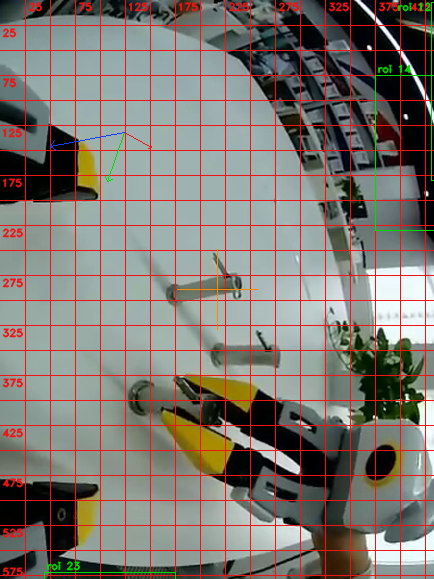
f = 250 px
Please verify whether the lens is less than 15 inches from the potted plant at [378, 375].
no
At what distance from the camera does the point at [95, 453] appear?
4.9 inches
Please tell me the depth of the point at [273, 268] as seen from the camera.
16.1 inches
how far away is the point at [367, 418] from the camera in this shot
24.8 inches
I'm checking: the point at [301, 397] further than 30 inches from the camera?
no
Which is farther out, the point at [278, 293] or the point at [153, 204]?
the point at [278, 293]
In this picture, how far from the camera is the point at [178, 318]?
8.4 inches
